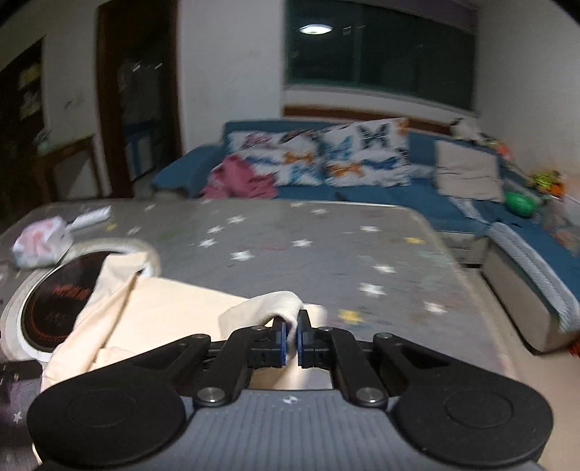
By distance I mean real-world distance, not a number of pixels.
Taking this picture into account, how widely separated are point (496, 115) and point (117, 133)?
365.8 centimetres

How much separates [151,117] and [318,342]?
13.674 feet

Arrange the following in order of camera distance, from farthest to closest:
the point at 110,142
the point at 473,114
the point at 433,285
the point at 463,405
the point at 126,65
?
1. the point at 126,65
2. the point at 473,114
3. the point at 110,142
4. the point at 433,285
5. the point at 463,405

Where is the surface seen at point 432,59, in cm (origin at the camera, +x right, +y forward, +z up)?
(146.5, 195.0, 197.2)

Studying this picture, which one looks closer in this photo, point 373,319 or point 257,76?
point 373,319

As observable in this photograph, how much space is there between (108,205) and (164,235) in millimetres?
235

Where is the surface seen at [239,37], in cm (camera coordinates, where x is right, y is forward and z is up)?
(-36.9, 146.3, 154.2)

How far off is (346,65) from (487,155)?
60.60 inches

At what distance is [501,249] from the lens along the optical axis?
115.2cm

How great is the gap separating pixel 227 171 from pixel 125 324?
4.332 ft

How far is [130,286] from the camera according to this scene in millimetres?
314

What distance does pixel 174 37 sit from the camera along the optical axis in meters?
1.418

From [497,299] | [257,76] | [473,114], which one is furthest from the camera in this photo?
[473,114]

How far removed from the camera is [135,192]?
2.539m

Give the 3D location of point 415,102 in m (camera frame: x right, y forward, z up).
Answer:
(1.173, 2.050, 1.390)

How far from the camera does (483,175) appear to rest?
5.256ft

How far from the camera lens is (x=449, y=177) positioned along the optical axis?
5.401ft

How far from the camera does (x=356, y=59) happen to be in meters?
2.067

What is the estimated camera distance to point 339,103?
2084mm

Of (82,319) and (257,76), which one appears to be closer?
(82,319)

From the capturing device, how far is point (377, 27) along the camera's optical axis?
1.843 metres

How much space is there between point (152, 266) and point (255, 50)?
1.871 m

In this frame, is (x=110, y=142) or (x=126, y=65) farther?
(x=126, y=65)
